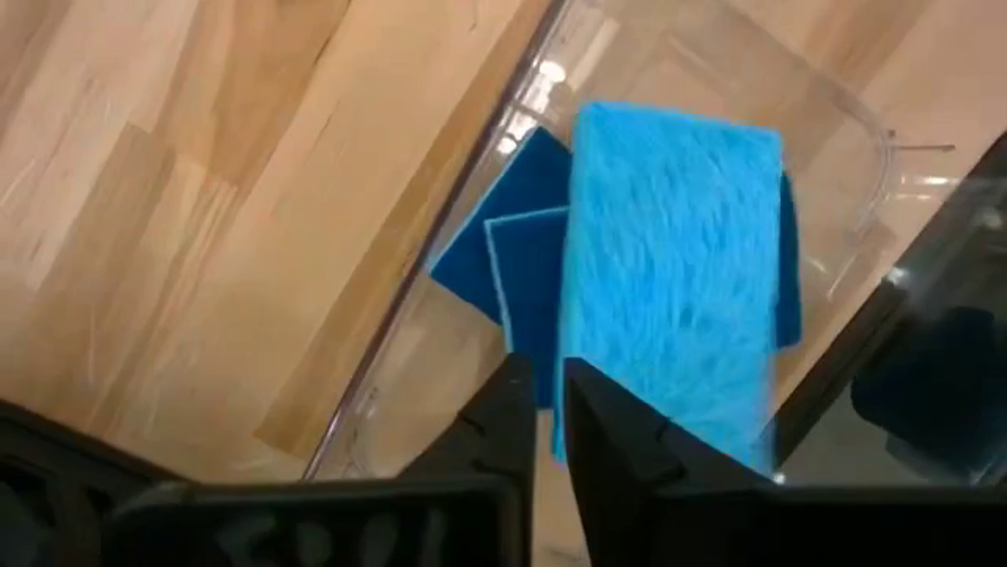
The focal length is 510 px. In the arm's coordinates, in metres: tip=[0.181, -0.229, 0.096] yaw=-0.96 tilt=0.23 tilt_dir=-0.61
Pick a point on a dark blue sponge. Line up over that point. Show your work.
Dark blue sponge: pixel (504, 270)
Where the gripper would land: (502, 300)
Gap right in the image ≈ 0.000 m
Gap up in the image ≈ 0.009 m
Image right, in the arm's axes = (cos(yaw), sin(yaw)) = (cos(-0.96), sin(-0.96)) = (0.574, -0.819)
Image up, in the arm's axes = (-sin(yaw), cos(yaw)) = (0.819, 0.574)
Move = gap right × image right + gap up × image up = 0.000 × (0.574, -0.819) + 0.009 × (0.819, 0.574) = (0.007, 0.005) m
New position = tip + move = (0.181, -0.229) + (0.007, 0.005) = (0.188, -0.224) m
Distance to move = √(0.007² + 0.005²) = 0.009 m
Lined up before the move (within 0.02 m)? 0.009 < 0.02, so yes
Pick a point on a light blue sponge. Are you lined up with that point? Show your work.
Light blue sponge: pixel (677, 270)
Where the gripper would land: (502, 300)
Gap right in the image ≈ 0.043 m
Gap up in the image ≈ 0.014 m
Image right, in the arm's axes = (cos(yaw), sin(yaw)) = (cos(-0.96), sin(-0.96)) = (0.574, -0.819)
Image up, in the arm's axes = (-sin(yaw), cos(yaw)) = (0.819, 0.574)
Move = gap right × image right + gap up × image up = 0.043 × (0.574, -0.819) + 0.014 × (0.819, 0.574) = (0.036, -0.027) m
New position = tip + move = (0.181, -0.229) + (0.036, -0.027) = (0.217, -0.256) m
Distance to move = √(0.036² + (-0.027)²) = 0.045 m
Lined up (within 0.02 m)? 0.045 ≥ 0.02, so no
